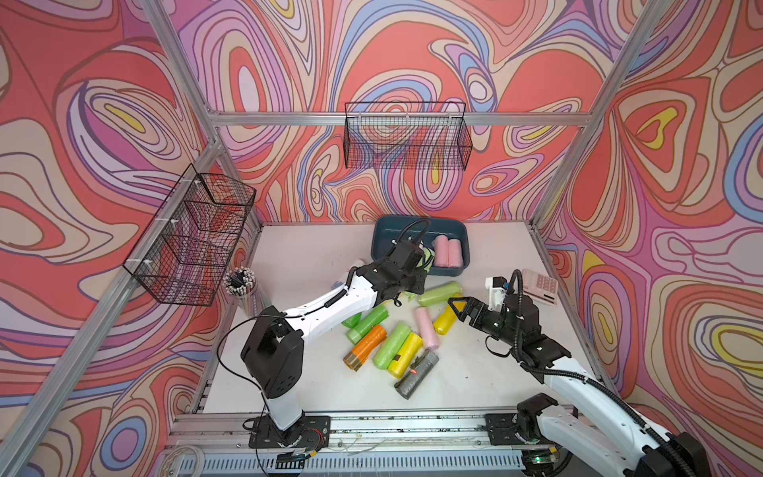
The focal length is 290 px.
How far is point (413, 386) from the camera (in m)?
0.79
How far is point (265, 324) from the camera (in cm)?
46.6
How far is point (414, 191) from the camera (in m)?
1.15
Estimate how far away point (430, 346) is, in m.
0.86
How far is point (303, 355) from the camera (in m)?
0.47
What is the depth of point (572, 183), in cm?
103.4
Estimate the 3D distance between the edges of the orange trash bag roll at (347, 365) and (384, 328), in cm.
15.1
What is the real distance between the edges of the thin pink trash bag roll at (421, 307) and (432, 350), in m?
0.13
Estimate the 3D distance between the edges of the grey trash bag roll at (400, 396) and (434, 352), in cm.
15.3
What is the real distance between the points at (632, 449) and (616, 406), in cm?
6.1
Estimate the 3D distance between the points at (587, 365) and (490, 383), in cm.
30.6
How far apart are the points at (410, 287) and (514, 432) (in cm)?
44.9
